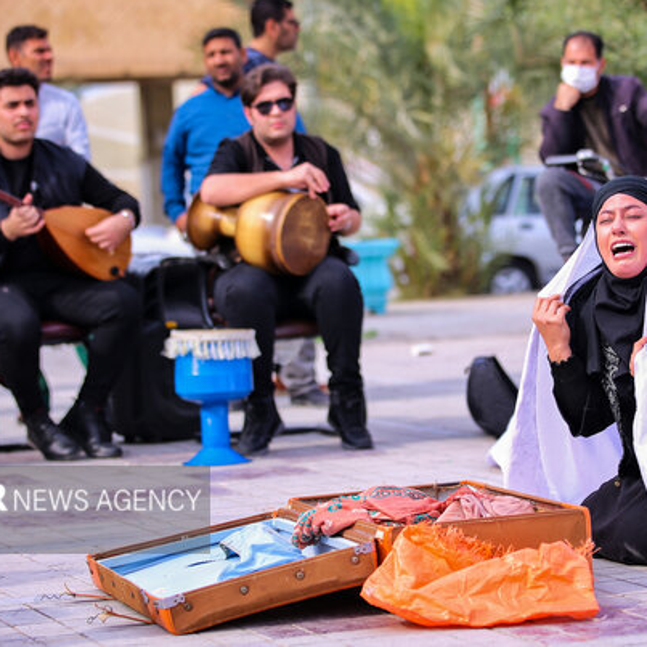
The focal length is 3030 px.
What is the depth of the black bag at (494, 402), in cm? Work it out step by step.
Endpoints: (493, 355), (489, 436)
True size ≈ 39.2 cm
Size in the image = √((493 - 489)² + (436 - 355)²) = 81 px
Depth = focal length × true size / size in the image = 3030 × 39.2 / 81 = 1466.4 cm
